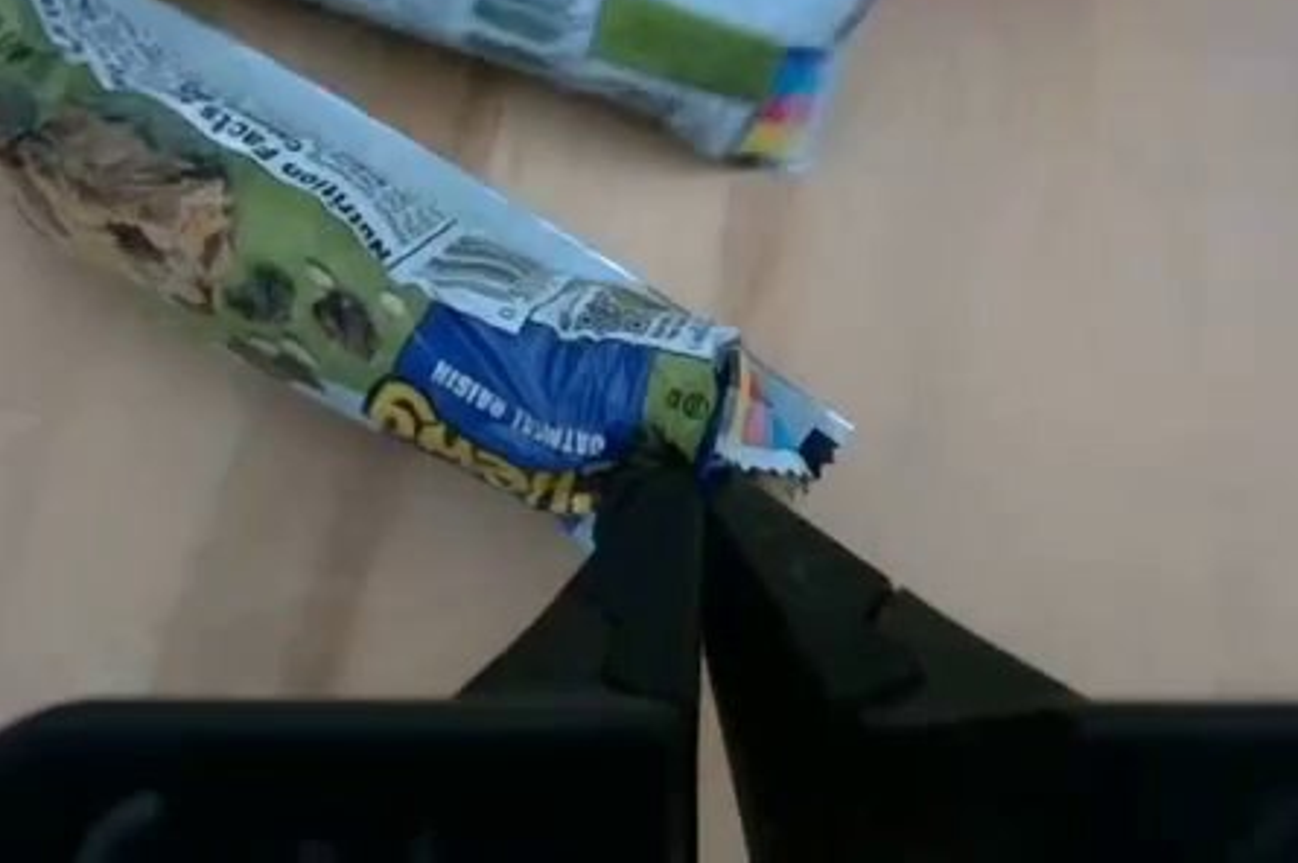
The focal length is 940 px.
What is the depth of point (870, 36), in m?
0.156
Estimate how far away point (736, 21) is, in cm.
13.1
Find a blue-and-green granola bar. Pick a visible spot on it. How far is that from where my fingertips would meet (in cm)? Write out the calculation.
Where the fingertips would meet: pixel (696, 501), depth: about 10.9 cm
Blue-and-green granola bar: pixel (255, 252), depth: about 10.9 cm
Ahead = object depth - fingertip depth = 10.9 - 10.9 = 0.0 cm
Right of the fingertips: about -5.1 cm
Down from the fingertips: about -2.9 cm
Straight-line distance = sqrt(ahead^2 + right^2 + down^2) = sqrt(0.0^2 + (-5.1)^2 + (-2.9)^2) = 5.9 cm
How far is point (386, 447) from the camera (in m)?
0.129
